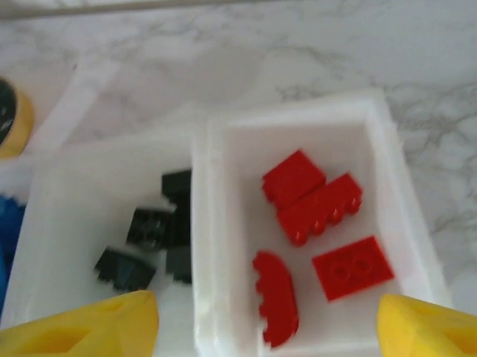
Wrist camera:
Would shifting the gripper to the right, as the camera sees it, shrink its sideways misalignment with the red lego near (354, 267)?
yes
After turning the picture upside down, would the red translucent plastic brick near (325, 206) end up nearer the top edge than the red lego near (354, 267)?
no
